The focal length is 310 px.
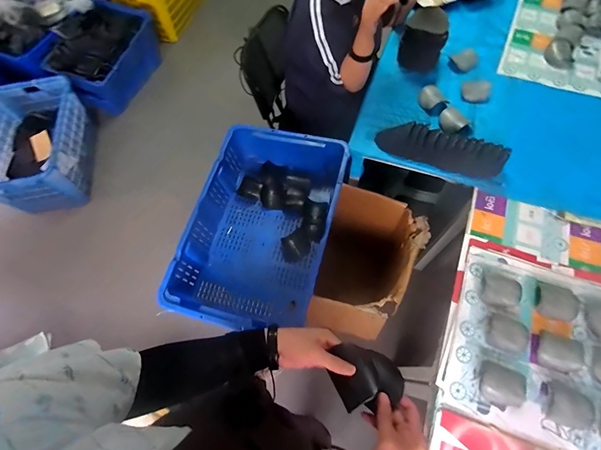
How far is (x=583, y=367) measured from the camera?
75.8 cm

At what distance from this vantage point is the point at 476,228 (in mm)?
941

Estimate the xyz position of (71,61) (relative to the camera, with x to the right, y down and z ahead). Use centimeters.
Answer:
(-148.7, -106.3, 202.4)

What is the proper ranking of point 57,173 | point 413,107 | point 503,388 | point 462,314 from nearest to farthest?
1. point 503,388
2. point 462,314
3. point 413,107
4. point 57,173

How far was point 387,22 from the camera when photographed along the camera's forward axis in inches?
50.70

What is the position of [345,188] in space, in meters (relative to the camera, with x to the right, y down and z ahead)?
(0.170, -0.139, 1.202)

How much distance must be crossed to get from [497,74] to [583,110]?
30.4 cm

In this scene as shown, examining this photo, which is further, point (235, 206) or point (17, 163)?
point (17, 163)

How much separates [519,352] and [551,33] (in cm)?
129.8

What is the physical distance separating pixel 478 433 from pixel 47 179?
6.961 ft

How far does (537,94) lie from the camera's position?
113.0 centimetres

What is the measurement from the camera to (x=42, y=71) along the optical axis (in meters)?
1.925

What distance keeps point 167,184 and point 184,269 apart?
1.361 metres

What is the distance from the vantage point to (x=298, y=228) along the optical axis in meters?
1.110

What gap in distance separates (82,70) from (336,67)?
192.2 centimetres

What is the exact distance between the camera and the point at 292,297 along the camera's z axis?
0.998 metres

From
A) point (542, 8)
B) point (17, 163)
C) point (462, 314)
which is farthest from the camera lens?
point (17, 163)

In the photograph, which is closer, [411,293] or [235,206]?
[235,206]

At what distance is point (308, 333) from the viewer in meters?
0.514

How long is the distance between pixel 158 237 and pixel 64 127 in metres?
0.883

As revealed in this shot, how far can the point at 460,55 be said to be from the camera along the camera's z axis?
47.50 inches

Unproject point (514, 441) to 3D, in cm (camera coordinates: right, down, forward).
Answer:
(47.4, 48.0, 70.1)

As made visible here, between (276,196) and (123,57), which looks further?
(123,57)
